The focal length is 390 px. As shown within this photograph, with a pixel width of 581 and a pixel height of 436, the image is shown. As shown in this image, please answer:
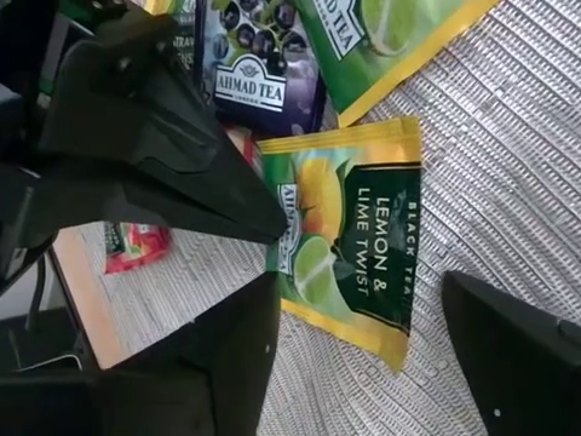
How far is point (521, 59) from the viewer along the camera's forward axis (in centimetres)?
8.4

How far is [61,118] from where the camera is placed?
0.113 metres

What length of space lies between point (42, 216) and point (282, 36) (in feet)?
0.316

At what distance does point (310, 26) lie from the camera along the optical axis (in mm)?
125

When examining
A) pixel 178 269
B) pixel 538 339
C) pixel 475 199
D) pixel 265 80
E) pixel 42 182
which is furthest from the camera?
pixel 178 269

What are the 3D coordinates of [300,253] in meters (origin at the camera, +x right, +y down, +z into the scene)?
(0.004, 0.013, 0.138)

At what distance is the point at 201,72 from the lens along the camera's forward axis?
6.53 inches

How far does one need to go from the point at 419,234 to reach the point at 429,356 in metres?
0.035

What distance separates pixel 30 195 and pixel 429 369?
4.99 inches

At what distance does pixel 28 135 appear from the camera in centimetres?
12.1

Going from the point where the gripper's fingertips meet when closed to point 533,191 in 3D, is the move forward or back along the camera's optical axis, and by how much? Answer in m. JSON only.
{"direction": "back", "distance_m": 0.023}

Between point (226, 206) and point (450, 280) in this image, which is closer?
point (450, 280)

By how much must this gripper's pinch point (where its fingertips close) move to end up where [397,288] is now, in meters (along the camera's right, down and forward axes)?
(0.009, 0.001, 0.003)

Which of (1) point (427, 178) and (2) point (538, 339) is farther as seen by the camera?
(1) point (427, 178)

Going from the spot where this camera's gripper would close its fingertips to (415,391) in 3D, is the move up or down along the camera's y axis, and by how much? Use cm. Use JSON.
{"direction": "down", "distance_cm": 3.1}

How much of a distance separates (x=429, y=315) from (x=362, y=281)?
0.023 m

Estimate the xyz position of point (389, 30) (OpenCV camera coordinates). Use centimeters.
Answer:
(2.7, -5.1, 10.4)

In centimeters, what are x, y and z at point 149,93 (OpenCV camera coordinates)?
(-4.2, -3.7, 12.3)

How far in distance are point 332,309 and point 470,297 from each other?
0.053 meters

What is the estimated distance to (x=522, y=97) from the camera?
0.277 ft

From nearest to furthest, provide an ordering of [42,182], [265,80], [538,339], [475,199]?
[538,339] → [475,199] → [42,182] → [265,80]

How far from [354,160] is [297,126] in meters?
0.027

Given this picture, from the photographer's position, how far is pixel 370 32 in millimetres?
108

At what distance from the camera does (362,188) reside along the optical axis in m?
0.116

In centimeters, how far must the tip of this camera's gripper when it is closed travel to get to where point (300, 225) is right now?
3.8

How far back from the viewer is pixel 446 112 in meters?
0.098
